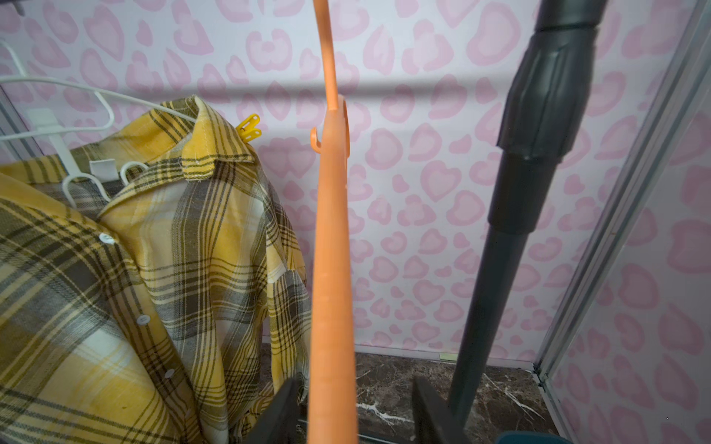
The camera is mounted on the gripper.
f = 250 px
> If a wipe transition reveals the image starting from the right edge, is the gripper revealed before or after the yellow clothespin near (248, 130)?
before
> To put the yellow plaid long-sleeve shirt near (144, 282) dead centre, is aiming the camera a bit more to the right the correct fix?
no
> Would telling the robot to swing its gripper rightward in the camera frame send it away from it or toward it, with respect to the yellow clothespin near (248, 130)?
away from it
